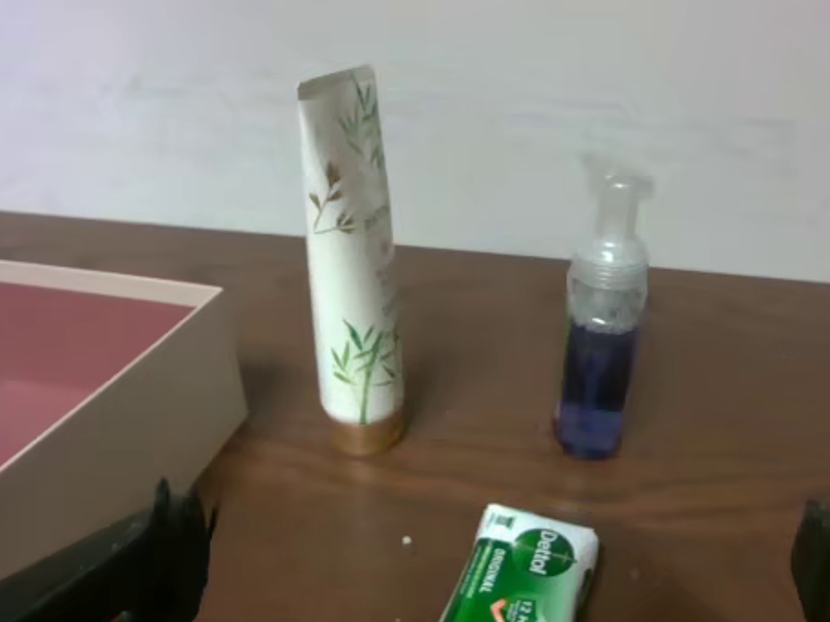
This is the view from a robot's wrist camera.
Operator: Looking at the gripper, is the bottle near x=607, y=268 off to its left or its right?
[A] right [B] left
Robot: A
Operator: If I wanted my jaws lined up with the green packet, how far would I slide sideways? In centimeters, please.
Robot: right by 0.3 cm
Operator: distance from camera to the green packet?
[A] 11.1 cm [B] 5.3 cm [C] 23.4 cm
Robot: C
Operator: How far to go forward till I'm level with the bottle near x=607, y=268?
[A] 11.7 cm [B] 22.8 cm [C] 6.0 cm
Robot: B
